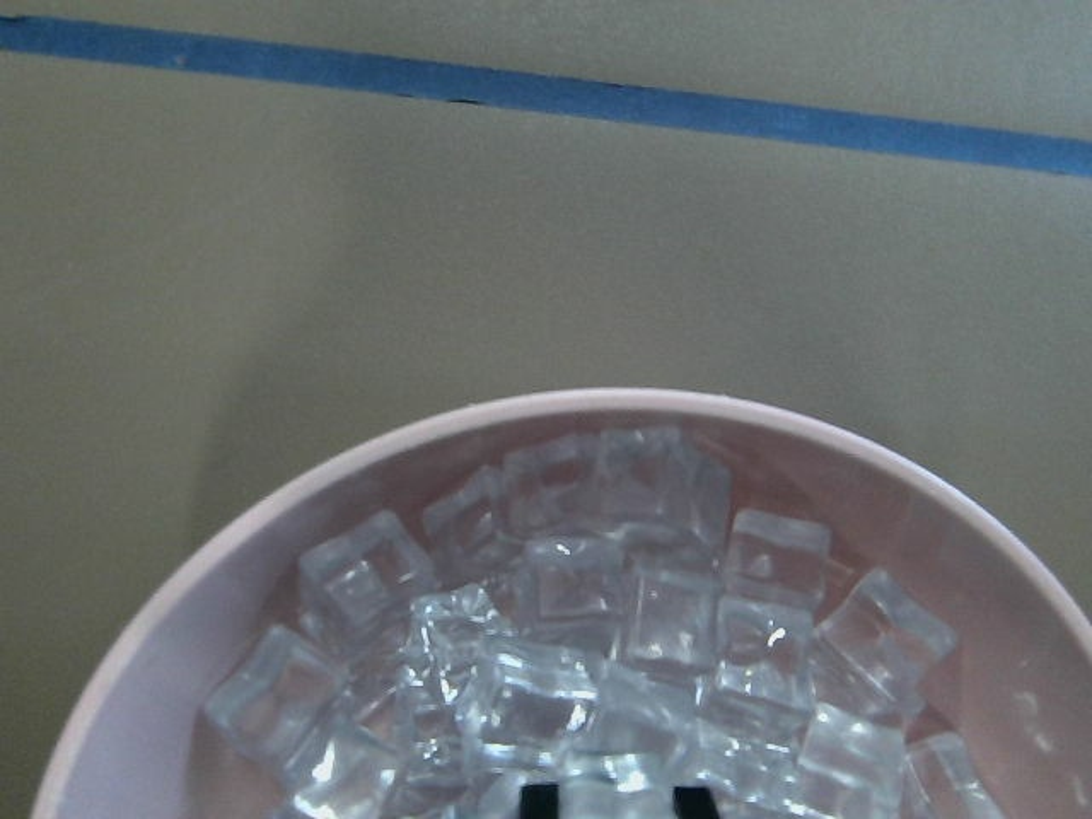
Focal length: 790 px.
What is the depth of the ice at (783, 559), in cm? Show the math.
Real span ≈ 2.3 cm
Edges: (727, 547), (822, 568)
Span in the image = √((822 - 727)² + (568 - 547)²) = 97 px
Distance from the camera = focal length × real span / span in the image = 790 × 2.3 / 97 = 18.7 cm
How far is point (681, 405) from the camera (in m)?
0.128
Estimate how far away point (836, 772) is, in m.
0.173
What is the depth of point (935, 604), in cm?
17.1
